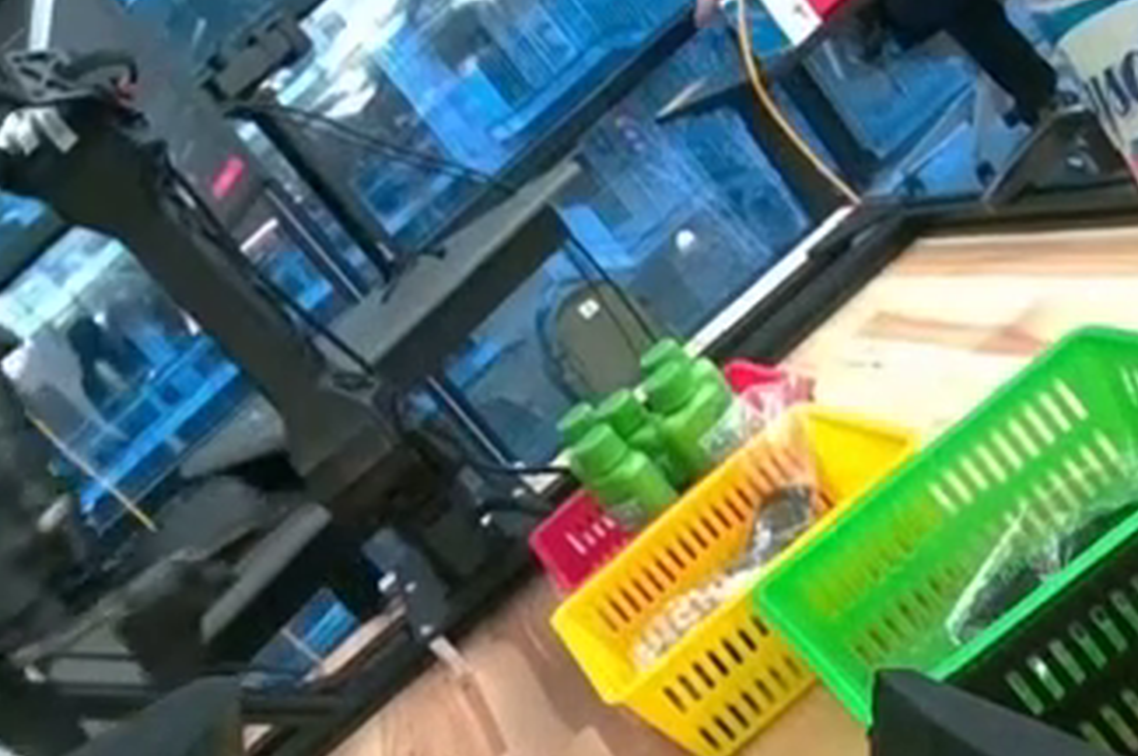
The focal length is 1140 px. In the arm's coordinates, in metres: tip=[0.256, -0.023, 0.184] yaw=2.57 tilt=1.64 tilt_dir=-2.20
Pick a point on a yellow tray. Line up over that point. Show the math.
Yellow tray: pixel (730, 677)
Where the gripper would land: below the picture
Gap right in the picture ≈ -0.016 m
Gap up in the picture ≈ 0.299 m
Picture right, in the arm's axes = (cos(yaw), sin(yaw)) = (cos(2.57), sin(2.57)) = (-0.841, 0.541)
Picture up, in the arm's axes = (-sin(yaw), cos(yaw)) = (-0.541, -0.841)
Move = gap right · picture right + gap up · picture up = -0.016 · (-0.841, 0.541) + 0.299 · (-0.541, -0.841) = (-0.148, -0.260) m
Goal = tip + move = (0.256, -0.023) + (-0.148, -0.260) = (0.108, -0.283) m
Distance to move = √((-0.148)² + (-0.260)²) = 0.299 m
Lined up before moving (within 0.02 m)? 0.299 ≥ 0.02, so no
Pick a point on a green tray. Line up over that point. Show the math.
Green tray: pixel (1125, 400)
Where the gripper would land: below the picture
Gap right in the picture ≈ 0.151 m
Gap up in the picture ≈ 0.288 m
Picture right, in the arm's axes = (cos(yaw), sin(yaw)) = (cos(2.57), sin(2.57)) = (-0.841, 0.541)
Picture up, in the arm's axes = (-sin(yaw), cos(yaw)) = (-0.541, -0.841)
Move = gap right · picture right + gap up · picture up = 0.151 · (-0.841, 0.541) + 0.288 · (-0.541, -0.841) = (-0.283, -0.161) m
Goal = tip + move = (0.256, -0.023) + (-0.283, -0.161) = (-0.027, -0.184) m
Distance to move = √((-0.283)² + (-0.161)²) = 0.326 m
Lined up before moving (within 0.02 m)? 0.326 ≥ 0.02, so no
